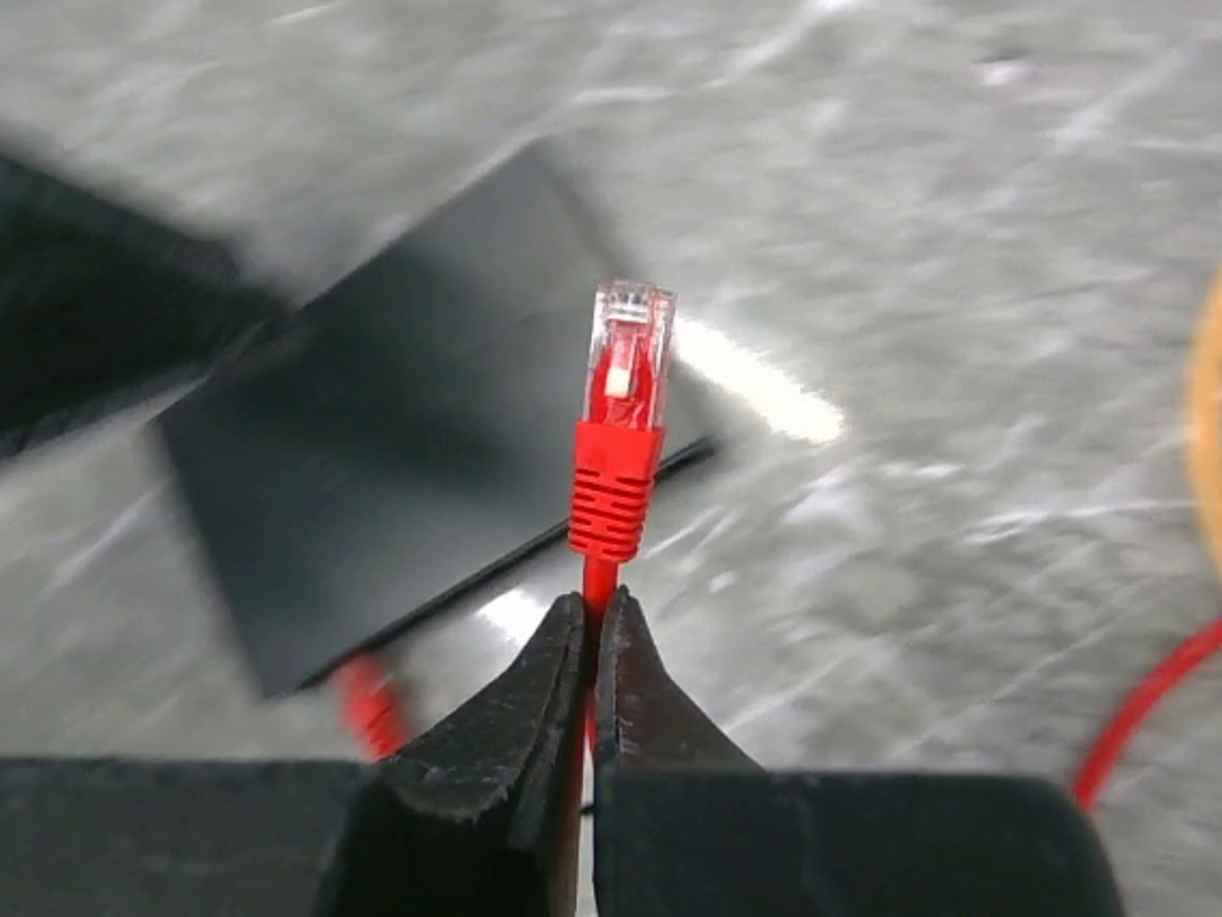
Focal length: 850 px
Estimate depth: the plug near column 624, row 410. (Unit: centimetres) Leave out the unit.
13.2

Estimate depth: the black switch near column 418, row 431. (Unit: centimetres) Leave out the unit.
24.3

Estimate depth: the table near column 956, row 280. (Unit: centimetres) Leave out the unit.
22.8

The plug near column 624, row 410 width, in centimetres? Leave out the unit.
1.3

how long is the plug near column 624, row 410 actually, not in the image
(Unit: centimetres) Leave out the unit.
4.4

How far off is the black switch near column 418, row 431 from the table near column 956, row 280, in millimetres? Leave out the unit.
155

